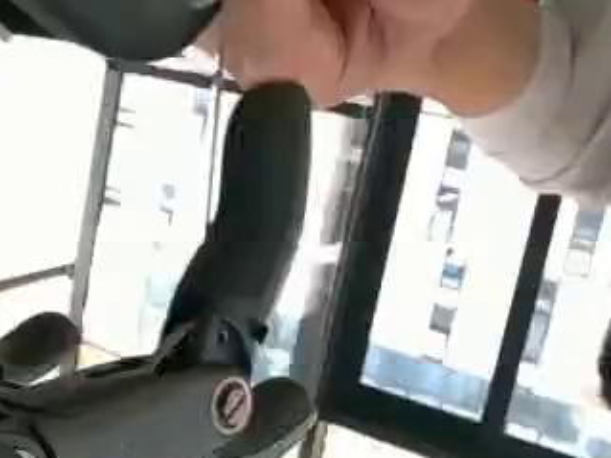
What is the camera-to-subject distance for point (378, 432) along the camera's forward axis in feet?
12.114

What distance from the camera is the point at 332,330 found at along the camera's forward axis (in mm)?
3649

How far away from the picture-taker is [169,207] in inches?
148.52

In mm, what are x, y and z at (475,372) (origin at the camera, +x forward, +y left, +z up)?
(3615, -681, -588)

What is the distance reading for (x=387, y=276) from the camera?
366.5cm

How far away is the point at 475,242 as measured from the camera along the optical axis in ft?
11.673

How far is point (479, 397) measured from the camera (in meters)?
3.623

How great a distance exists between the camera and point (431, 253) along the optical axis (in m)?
3.608

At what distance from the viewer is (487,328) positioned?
3585mm

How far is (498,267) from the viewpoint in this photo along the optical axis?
354.6 centimetres

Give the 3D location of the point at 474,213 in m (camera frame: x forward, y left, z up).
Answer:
(3.548, -0.668, 0.068)
